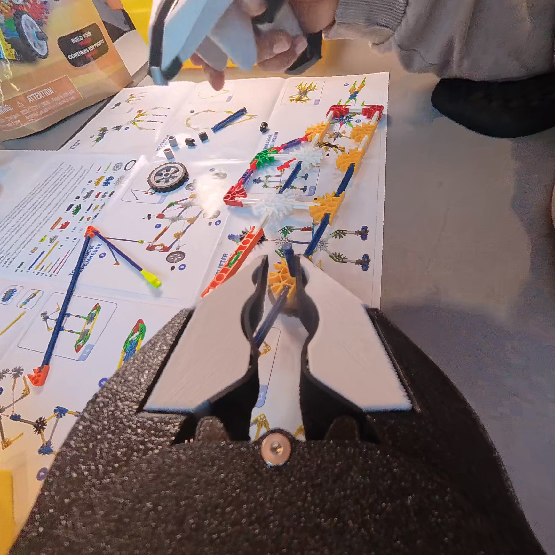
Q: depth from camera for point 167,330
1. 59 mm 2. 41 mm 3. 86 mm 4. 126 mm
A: 3.
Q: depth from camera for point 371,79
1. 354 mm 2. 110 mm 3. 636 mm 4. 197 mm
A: 1.
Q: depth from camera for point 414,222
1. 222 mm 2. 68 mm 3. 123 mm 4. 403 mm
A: 1.
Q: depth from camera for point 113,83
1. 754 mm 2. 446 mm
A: 2.
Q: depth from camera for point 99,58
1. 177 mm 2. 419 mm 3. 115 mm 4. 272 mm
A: 2.
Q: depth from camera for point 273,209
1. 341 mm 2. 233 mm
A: 2.
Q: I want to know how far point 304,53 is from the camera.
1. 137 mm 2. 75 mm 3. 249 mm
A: 3.
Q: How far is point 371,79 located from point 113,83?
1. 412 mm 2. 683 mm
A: 1.
